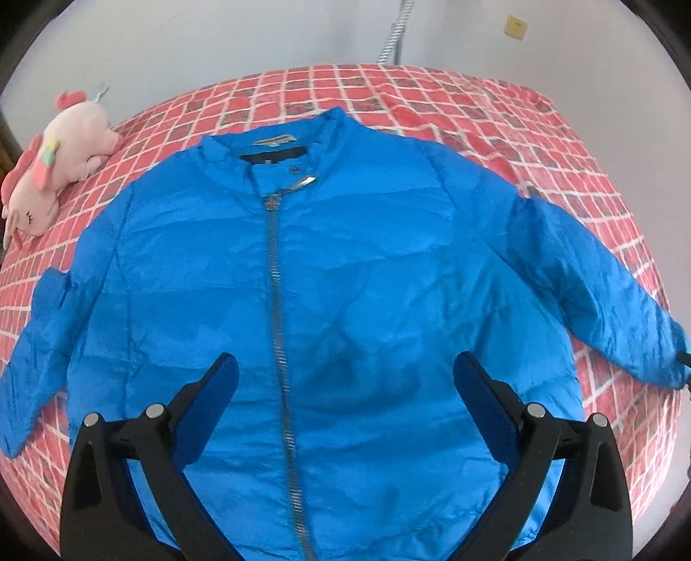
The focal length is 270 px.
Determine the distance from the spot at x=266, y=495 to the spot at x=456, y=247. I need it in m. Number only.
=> 0.219
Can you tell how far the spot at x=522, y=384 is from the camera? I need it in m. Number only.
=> 0.146
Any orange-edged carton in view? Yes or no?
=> no
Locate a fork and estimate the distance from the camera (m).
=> not in the image
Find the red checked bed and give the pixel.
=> x=496, y=112
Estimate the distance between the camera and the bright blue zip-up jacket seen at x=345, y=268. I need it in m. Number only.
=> 0.189
